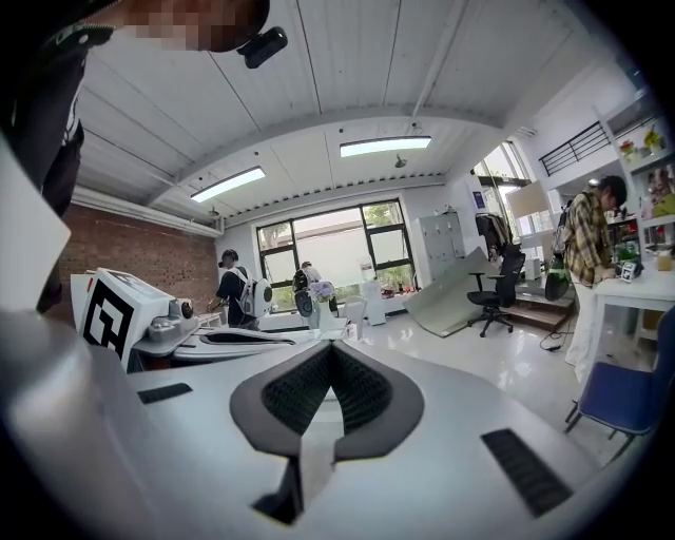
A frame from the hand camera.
In this photo, of the spot at pixel (280, 191) and the spot at pixel (407, 152), the more distant one is the spot at pixel (280, 191).
The spot at pixel (378, 296) has a depth from the camera of 2.92 m.
The actual distance between the spot at pixel (330, 240) and the spot at pixel (407, 152) is close to 2.38 m.
